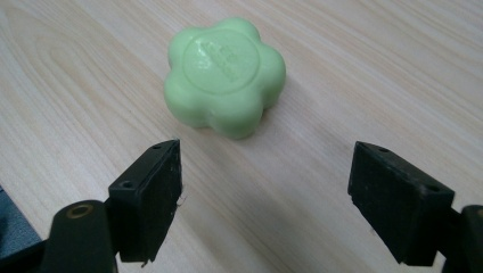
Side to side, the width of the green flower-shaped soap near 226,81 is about 6.1 cm.
